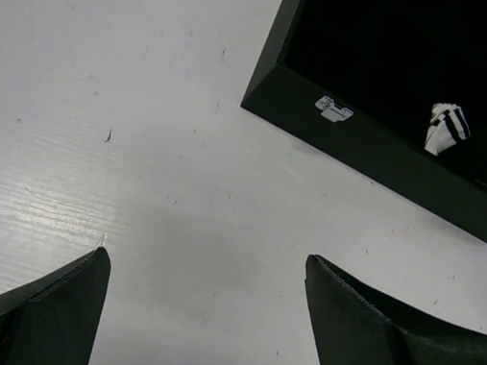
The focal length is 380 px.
[request] Say whether the arm needs to shift left or right to align with the black case located at column 358, row 60.
[reply] Right
[request] Tool tip moves 0.2 m along its heading. Still short of the black case located at column 358, row 60 afterwards? Answer yes or no.
[reply] Yes
